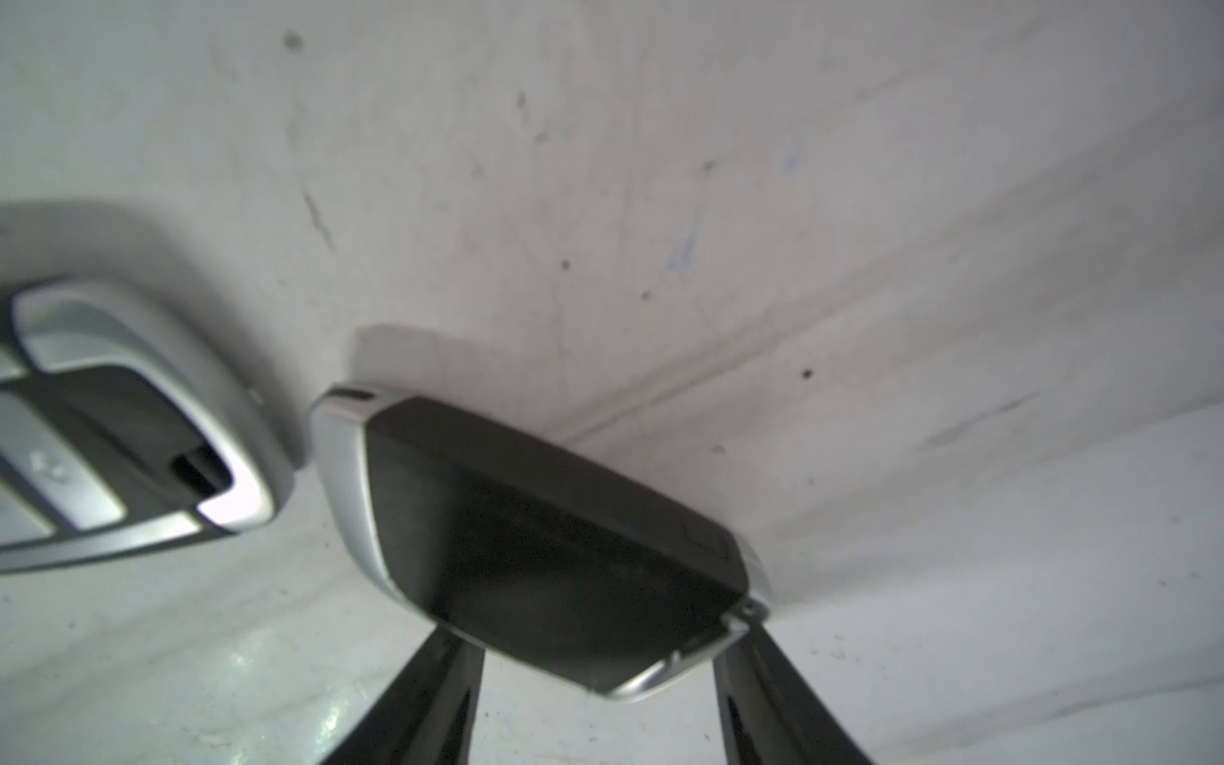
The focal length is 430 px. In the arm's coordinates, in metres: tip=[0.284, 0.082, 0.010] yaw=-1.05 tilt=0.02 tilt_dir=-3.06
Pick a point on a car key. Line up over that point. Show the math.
Car key: at (142, 452)
Going straight down, the gripper lands at: (599, 627)
Offset right in the picture ≈ -0.063 m
Offset up in the picture ≈ 0.053 m
Picture right, in the arm's axes = (cos(yaw), sin(yaw)) = (cos(-1.05), sin(-1.05)) = (0.498, -0.867)
Picture up, in the arm's axes = (-sin(yaw), cos(yaw)) = (0.867, 0.498)
Move = offset right · picture right + offset up · picture up = -0.063 · (0.498, -0.867) + 0.053 · (0.867, 0.498) = (0.015, 0.081) m
Goal = tip + move = (0.284, 0.082) + (0.015, 0.081) = (0.299, 0.163) m
Distance to move = √(0.015² + 0.081²) = 0.082 m
Lined up before the move (within 0.02 m)? 0.082 ≥ 0.02, so no
